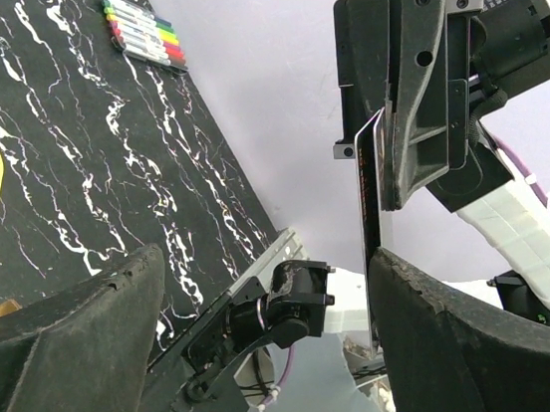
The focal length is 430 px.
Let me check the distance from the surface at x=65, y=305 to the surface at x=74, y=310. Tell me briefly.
Somewhere around 0.006 metres.
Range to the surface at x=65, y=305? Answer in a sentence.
I'd estimate 0.092 metres.
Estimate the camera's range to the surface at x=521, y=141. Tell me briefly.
0.636 metres, roughly.
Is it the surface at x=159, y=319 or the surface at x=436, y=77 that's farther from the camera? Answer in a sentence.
The surface at x=159, y=319, it's more distant.
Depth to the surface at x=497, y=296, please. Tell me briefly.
Close to 0.478 metres.
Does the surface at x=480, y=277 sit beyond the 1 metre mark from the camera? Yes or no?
No.
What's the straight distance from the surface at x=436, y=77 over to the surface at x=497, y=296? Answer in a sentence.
I get 0.339 metres.
